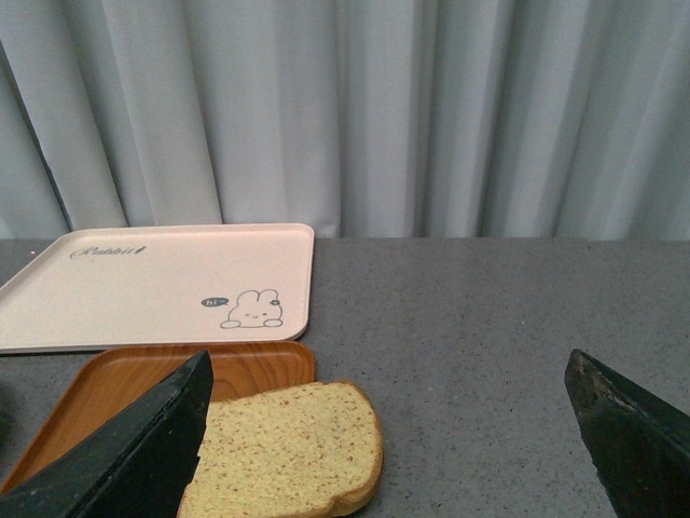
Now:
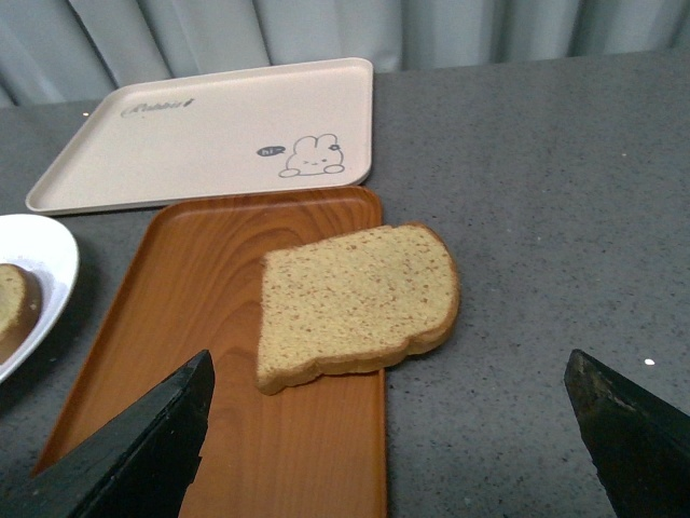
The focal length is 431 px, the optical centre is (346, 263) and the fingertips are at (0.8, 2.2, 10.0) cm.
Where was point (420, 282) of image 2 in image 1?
[346, 440]
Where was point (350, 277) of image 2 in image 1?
[281, 433]
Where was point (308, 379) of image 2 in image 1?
out of view
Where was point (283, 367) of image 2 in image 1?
out of view
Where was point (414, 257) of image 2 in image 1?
[342, 414]
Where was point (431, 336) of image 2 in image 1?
[356, 496]
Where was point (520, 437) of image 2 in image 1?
out of view
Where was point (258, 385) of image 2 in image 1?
out of view
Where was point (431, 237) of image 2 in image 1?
[359, 395]
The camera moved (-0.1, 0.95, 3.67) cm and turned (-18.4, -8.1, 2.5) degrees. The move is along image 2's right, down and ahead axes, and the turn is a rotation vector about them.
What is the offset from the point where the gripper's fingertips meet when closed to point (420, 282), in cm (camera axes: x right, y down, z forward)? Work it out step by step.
In image 1: (346, 440)
Lens distortion: small
Corrected for the turn = (346, 440) rotated by (18.4, 8.1, -2.5) degrees = (410, 292)
Disparity in x = 410 − 420 = -10 px
Pixels from centre = 410 − 346 = 64 px
Depth = (focal length × move right − pixels from centre × move ahead) ÷ disparity = (431 × (-0.1) − 64 × 3.67) ÷ (-10) = (-43.1 − 234.88) ÷ (-10) = -277.98 ÷ (-10) = 27.8 cm
Right of the camera = (x − centre x) × depth ÷ focal length = (420 − 346) × 27.8 ÷ 431 = 4.8 cm
Down from the camera = (y − centre y) × depth ÷ focal length = (282 − 263) × 27.8 ÷ 431 = 1.2 cm
From the fingertips = (right, down, depth) − fingertips = (4.8, 1.2, 27.8) − (0.8, 2.2, 10.0) = (4.0, -1.0, 17.8) cm
Between the fingers? no
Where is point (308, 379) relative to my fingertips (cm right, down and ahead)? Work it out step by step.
In image 1: out of view, so can't triangulate
Depth ≈ 27.6 cm
Right of the camera = (x − centre x) × depth ÷ focal length = (308 − 346) × 27.6 ÷ 431 = -2.4 cm
Down from the camera = (y − centre y) × depth ÷ focal length = (379 − 263) × 27.6 ÷ 431 = 7.4 cm
From the fingertips = (right, down, depth) − fingertips = (-2.4, 7.4, 27.6) − (0.8, 2.2, 10.0) = (-3.2, 5.2, 17.6) cm
Between the fingers? no
